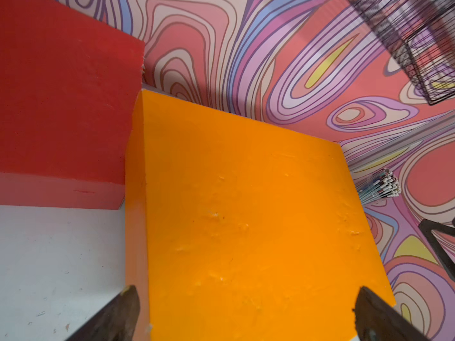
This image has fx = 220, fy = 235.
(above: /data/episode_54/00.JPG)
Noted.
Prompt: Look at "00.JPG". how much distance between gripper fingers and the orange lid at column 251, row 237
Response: 11.1 cm

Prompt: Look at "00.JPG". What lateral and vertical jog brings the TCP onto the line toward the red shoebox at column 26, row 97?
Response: left by 24.4 cm and up by 5.3 cm

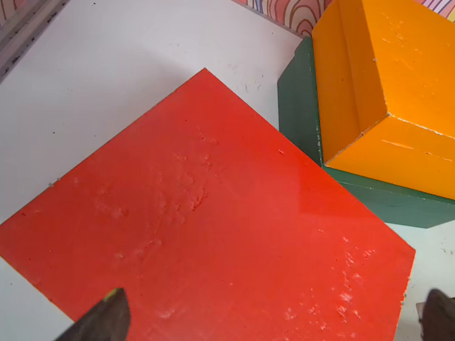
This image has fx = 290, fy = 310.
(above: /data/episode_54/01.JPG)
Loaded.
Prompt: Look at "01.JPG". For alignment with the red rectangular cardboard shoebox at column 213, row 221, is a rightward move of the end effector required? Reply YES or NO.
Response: NO

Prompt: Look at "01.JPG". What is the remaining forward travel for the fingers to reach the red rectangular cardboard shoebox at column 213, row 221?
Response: 15.1 cm

